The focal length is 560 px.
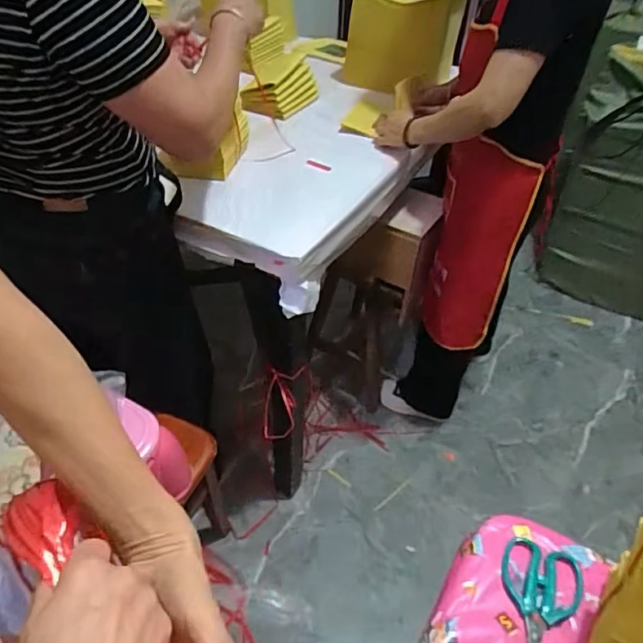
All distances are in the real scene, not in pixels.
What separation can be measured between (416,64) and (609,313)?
1.12 metres

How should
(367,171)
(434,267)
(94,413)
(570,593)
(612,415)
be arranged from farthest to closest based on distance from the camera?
1. (612,415)
2. (434,267)
3. (367,171)
4. (570,593)
5. (94,413)

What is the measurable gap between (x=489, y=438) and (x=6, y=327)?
4.868 ft

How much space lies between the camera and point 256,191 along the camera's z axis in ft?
3.52

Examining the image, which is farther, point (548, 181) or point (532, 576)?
point (548, 181)

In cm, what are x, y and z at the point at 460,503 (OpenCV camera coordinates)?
(35.8, 46.9, 147.0)

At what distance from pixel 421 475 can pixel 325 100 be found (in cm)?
99.0

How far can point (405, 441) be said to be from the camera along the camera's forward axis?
1.59 metres

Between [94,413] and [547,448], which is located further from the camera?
[547,448]

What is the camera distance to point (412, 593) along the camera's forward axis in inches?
52.21

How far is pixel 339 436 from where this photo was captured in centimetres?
159.1

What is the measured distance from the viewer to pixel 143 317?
1.05 m

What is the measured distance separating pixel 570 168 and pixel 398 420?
0.93m

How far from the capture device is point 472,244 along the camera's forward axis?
4.087 ft

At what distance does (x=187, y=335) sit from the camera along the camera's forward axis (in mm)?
1065

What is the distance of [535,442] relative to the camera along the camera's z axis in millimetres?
1606

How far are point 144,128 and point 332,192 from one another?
0.42 metres

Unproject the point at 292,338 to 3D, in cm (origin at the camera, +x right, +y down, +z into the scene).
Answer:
(-9.1, 5.1, 168.7)

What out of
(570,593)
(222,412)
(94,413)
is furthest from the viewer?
(222,412)

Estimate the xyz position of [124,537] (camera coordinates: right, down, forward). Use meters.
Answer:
(-0.134, 0.147, 0.373)

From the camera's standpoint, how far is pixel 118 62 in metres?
0.64

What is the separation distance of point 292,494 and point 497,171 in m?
0.93

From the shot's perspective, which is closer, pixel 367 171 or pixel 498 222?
pixel 367 171
